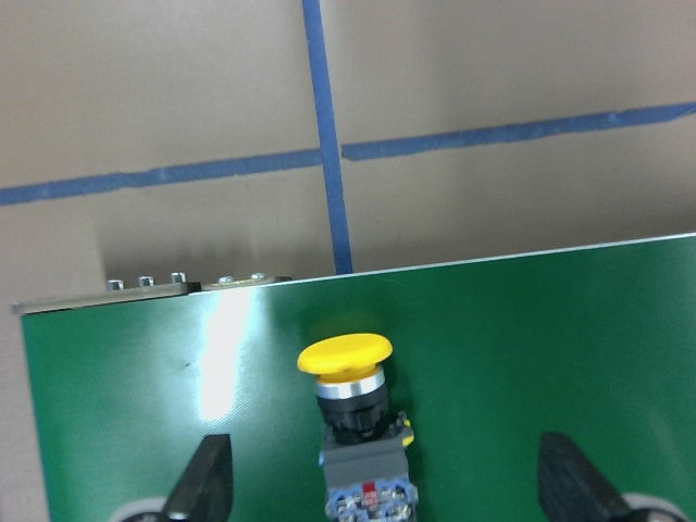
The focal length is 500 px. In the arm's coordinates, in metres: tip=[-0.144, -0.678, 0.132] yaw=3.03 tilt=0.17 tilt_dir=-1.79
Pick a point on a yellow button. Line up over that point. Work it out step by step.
Yellow button: at (344, 358)
Going straight down, the gripper lands at: (379, 406)
Gap right in the picture ≈ -0.015 m
Gap up in the picture ≈ 0.021 m
Picture right, in the arm's axes = (cos(yaw), sin(yaw)) = (cos(3.03), sin(3.03)) = (-0.994, 0.111)
Picture up, in the arm's axes = (-sin(yaw), cos(yaw)) = (-0.111, -0.994)
Move = gap right * picture right + gap up * picture up = -0.015 * (-0.994, 0.111) + 0.021 * (-0.111, -0.994) = (0.013, -0.023) m
New position = tip + move = (-0.144, -0.678) + (0.013, -0.023) = (-0.131, -0.701) m
Length of the move = sqrt(0.013^2 + (-0.023)^2) = 0.026 m
Already lined up (within 0.02 m)? 0.026 >= 0.02, so no
